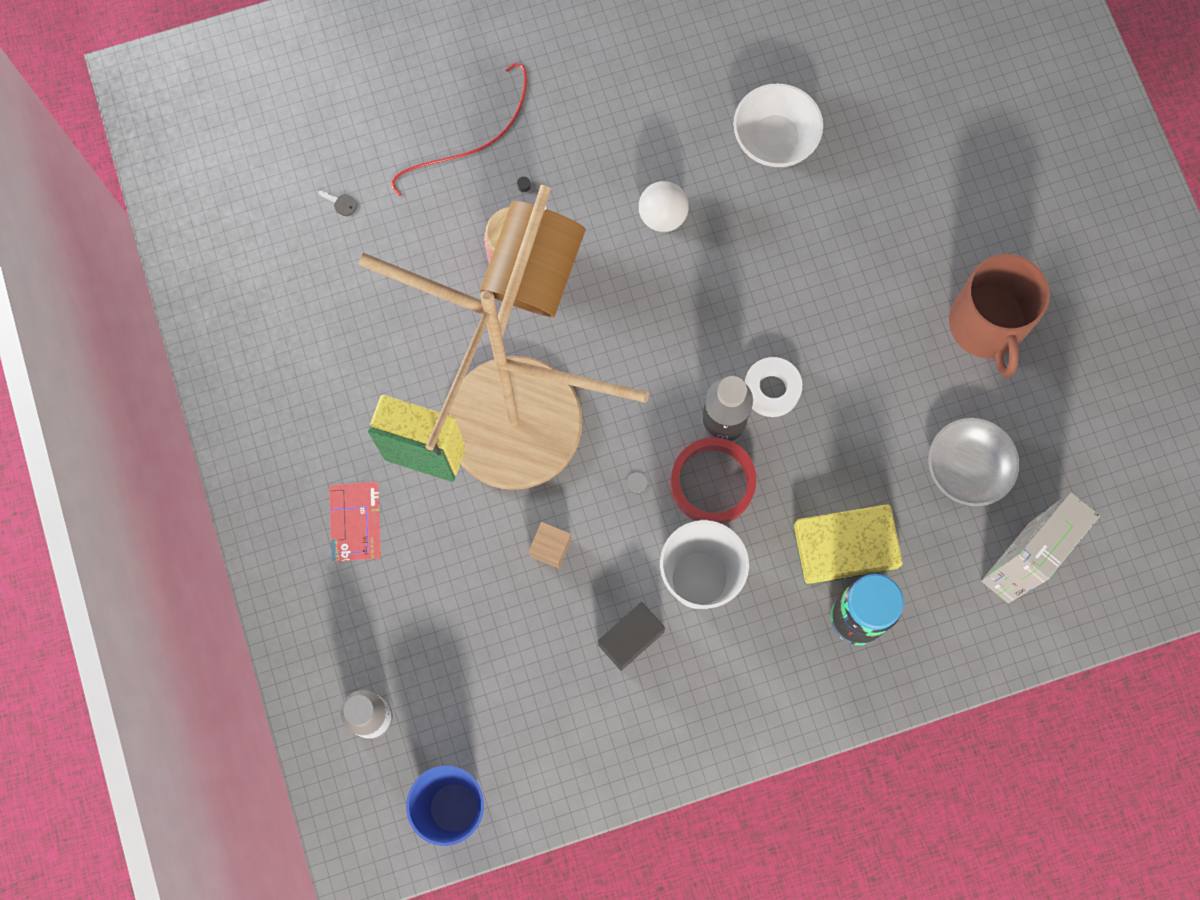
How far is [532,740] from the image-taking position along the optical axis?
170.6 centimetres

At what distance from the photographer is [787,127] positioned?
6.136ft

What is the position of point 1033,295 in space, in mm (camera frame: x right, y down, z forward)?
(479, -171, 1767)

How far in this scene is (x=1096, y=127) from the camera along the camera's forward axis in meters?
1.873

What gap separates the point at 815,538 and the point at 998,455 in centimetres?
23.2

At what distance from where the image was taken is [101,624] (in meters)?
1.497

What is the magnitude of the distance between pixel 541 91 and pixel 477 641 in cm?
65.3

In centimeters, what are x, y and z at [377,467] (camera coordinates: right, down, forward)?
(-24.8, 1.9, 177.8)

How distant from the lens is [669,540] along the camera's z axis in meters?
1.657

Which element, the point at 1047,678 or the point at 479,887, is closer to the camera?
the point at 1047,678

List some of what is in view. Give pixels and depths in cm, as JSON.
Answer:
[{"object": "coin", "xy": [636, 482], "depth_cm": 177.1}, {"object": "ball", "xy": [663, 206], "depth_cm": 179.3}]

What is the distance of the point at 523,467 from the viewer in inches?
69.41

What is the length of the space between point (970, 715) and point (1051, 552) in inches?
32.90

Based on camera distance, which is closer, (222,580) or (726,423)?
(726,423)

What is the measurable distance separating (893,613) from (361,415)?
62.6 centimetres

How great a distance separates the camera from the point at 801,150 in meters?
1.855

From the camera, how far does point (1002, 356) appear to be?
1778 mm

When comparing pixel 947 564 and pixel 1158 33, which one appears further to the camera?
pixel 1158 33
